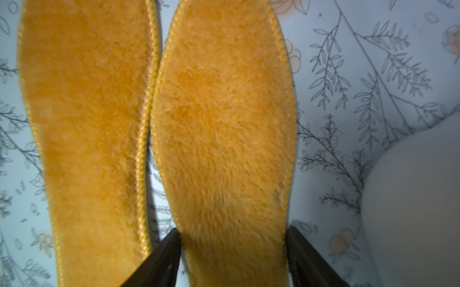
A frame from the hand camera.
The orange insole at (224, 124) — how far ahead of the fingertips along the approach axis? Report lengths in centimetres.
2.4 cm
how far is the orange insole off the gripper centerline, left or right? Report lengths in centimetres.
0.5 cm left
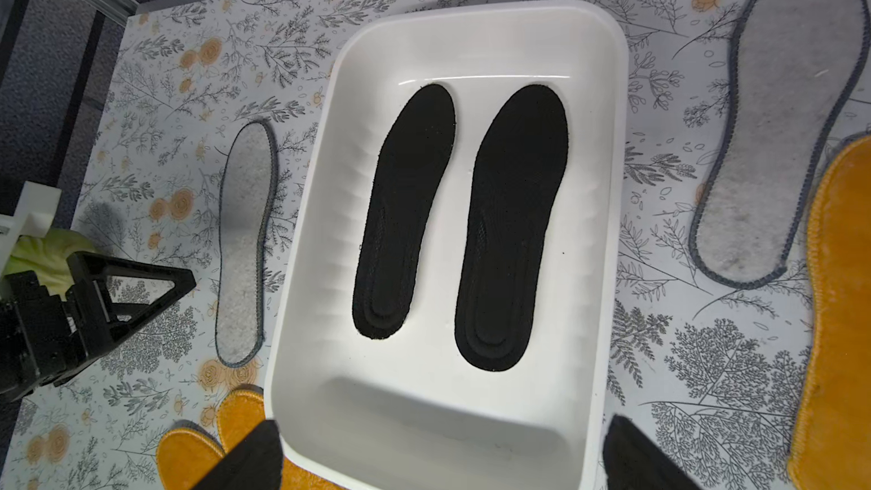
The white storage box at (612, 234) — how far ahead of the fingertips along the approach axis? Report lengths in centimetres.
15.3 cm
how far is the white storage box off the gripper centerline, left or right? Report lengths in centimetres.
11.0 cm right
